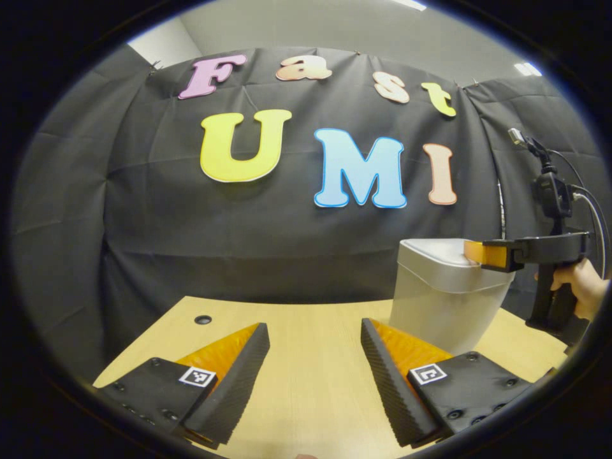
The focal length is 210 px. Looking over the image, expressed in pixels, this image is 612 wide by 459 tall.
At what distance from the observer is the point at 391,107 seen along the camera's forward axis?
70.7 cm

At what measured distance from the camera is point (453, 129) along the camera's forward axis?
0.746 metres

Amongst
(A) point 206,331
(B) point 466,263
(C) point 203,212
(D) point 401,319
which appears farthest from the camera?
(C) point 203,212

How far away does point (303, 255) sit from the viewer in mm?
692

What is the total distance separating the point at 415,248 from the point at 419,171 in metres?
0.571

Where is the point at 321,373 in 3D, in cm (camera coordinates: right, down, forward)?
(3.1, 33.4, 31.7)

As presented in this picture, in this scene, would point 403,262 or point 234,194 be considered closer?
point 403,262

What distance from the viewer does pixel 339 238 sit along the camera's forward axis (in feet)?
2.291

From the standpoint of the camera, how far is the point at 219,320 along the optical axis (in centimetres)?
51.9

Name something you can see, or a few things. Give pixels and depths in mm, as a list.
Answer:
- light wooden desk [308,357]: 377 mm
- garbage bin [449,293]: 237 mm

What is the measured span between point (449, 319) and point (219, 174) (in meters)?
0.774

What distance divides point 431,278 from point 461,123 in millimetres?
1152

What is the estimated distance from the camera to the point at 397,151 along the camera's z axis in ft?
2.339

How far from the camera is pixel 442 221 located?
76.0 centimetres

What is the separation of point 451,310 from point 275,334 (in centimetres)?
42.7

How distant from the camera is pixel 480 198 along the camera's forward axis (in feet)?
2.531

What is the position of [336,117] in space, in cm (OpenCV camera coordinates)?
(12.0, -50.3, 68.8)

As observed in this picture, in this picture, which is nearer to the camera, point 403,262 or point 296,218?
point 403,262
